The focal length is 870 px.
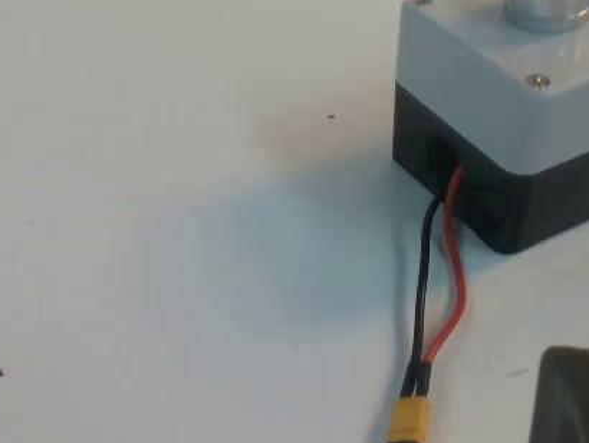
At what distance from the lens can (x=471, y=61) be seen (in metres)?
0.271

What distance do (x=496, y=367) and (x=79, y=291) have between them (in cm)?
14.4

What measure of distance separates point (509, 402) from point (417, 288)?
0.050 metres

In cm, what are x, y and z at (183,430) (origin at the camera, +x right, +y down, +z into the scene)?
(-3.3, 6.2, 26.0)

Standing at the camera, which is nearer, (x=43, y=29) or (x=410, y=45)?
(x=410, y=45)

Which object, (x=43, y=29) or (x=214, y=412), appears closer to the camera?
(x=214, y=412)

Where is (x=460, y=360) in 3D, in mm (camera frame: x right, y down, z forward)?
(51, 43, 270)

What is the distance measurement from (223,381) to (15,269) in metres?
0.096

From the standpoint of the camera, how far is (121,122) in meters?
0.379

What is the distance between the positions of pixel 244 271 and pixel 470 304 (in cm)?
7.8

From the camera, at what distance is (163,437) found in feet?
0.850

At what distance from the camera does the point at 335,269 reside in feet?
0.998

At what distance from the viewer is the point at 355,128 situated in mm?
362

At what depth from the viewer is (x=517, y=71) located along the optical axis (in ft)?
0.854

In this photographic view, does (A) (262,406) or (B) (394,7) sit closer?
(A) (262,406)

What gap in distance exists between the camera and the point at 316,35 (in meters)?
0.419

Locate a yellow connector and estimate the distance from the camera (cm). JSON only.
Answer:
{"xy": [407, 420], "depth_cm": 25.1}

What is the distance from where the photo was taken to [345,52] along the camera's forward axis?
405 mm
